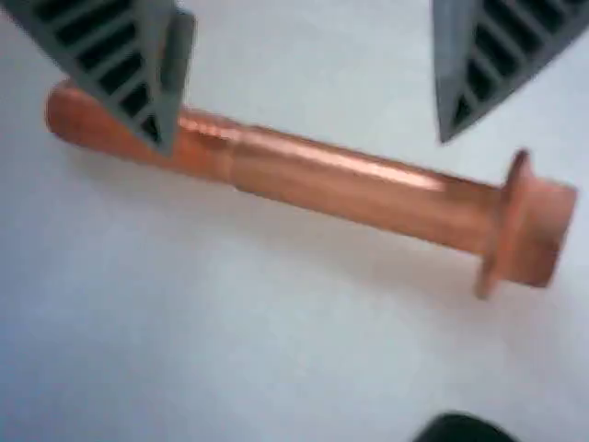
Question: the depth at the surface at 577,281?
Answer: about 145 mm

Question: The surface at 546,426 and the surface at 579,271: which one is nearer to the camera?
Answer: the surface at 579,271

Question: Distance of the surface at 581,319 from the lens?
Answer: about 154 mm

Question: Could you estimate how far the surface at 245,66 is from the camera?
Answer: about 137 mm

